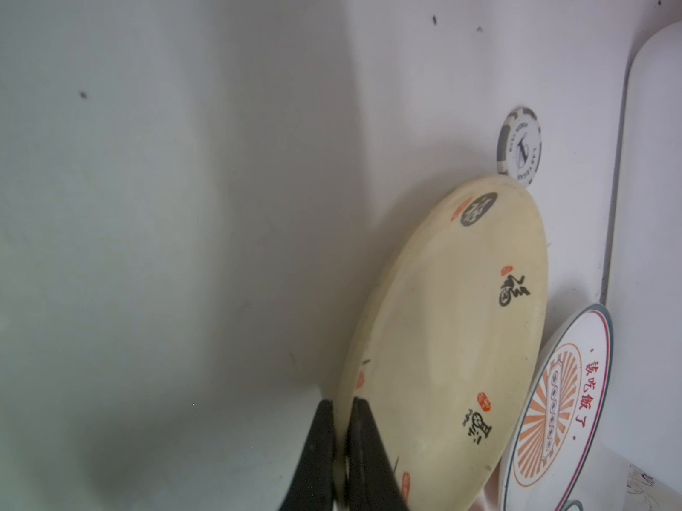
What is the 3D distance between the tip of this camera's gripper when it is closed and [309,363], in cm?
2.0

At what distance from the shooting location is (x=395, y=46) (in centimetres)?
10.0

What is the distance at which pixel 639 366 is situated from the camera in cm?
25.1

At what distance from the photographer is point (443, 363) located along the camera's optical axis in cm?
13.7

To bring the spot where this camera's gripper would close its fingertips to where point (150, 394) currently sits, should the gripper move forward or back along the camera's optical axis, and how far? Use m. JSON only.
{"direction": "back", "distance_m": 0.018}

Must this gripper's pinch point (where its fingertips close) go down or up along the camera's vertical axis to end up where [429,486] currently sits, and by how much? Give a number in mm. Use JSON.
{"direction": "down", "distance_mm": 52}

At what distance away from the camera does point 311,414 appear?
107mm

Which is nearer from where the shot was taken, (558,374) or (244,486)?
(244,486)

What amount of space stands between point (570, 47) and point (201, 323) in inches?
9.27

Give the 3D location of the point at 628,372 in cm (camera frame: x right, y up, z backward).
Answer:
(26.4, -10.0, -26.0)

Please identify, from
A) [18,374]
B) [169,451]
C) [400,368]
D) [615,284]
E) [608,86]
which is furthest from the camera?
[615,284]

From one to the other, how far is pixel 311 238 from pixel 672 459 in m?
0.382

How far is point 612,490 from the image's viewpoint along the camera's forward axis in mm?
487

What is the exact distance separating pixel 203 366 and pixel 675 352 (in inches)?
13.47

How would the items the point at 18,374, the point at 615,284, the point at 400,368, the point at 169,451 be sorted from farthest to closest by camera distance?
the point at 615,284, the point at 400,368, the point at 169,451, the point at 18,374

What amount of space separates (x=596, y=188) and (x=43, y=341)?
1.038 ft

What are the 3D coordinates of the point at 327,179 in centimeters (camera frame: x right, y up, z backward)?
(-0.4, 2.3, -9.4)

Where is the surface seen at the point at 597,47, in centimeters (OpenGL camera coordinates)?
(17.0, 12.9, -18.5)

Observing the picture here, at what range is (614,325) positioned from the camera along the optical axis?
26.0 cm

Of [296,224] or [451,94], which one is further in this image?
[451,94]

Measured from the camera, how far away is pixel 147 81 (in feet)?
0.210

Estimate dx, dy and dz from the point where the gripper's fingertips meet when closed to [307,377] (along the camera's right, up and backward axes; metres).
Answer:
(-0.012, 0.009, -0.009)

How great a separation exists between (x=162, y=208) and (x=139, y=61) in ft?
0.099

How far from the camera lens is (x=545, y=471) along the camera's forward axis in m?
0.249

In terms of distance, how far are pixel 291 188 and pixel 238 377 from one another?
0.187 feet

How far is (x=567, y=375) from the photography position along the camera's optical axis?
0.240m

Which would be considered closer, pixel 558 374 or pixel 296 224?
pixel 296 224
